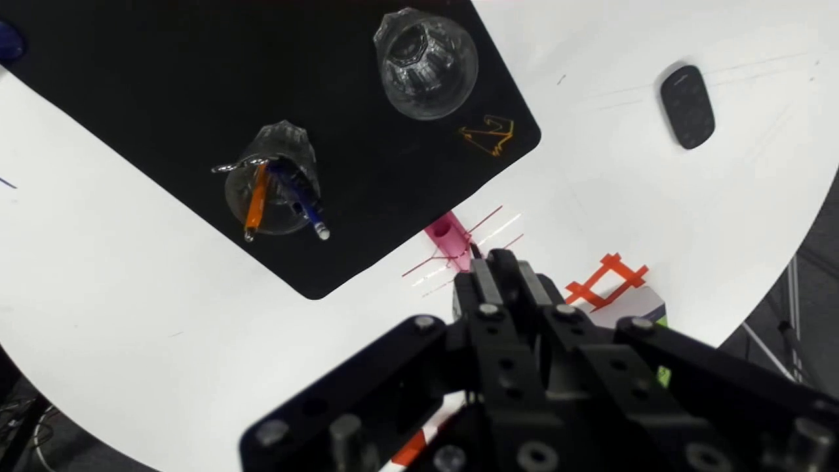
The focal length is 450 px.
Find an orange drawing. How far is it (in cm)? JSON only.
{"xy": [490, 138], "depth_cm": 52.9}
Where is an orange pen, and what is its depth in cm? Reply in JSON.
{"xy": [260, 187], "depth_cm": 36.7}
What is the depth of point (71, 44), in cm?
39.7
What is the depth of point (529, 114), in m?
0.522
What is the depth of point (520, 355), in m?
0.100
